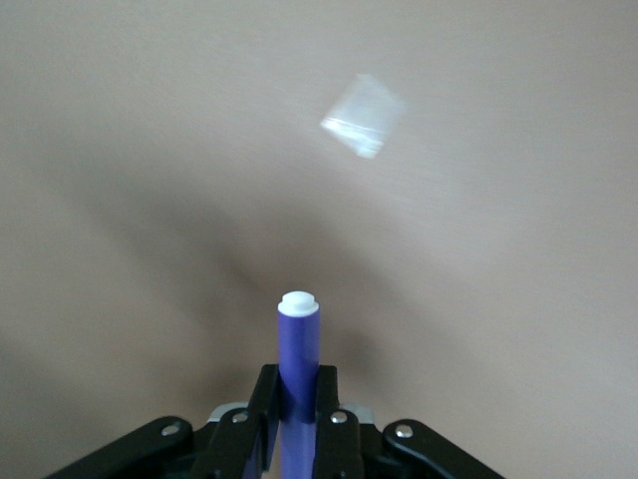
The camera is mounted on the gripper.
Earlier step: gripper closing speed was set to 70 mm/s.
Straight-line distance, pixel (250,93) to the pen at (297,344)? No need to be exact. Reply in plain English.
Pixel (250,93) and the pen at (297,344) sit about 11 cm from each other.
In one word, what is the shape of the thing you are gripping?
Cylindrical
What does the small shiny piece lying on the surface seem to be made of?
It seems to be made of clear plastic or tape.
Tell me whether the pen at (297,344) is closer to the camera than pixel (324,341).
Yes
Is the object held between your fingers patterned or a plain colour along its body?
Plain, with no pattern
I'd like to know how much farther pixel (521,380) is than pixel (259,424) from where the camera is. No need to be exact. Reply in plain English.
The camera's distance to pixel (521,380) is greater than its distance to pixel (259,424) by 7 cm.
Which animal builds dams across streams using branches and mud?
The beaver
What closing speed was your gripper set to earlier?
70 mm/s
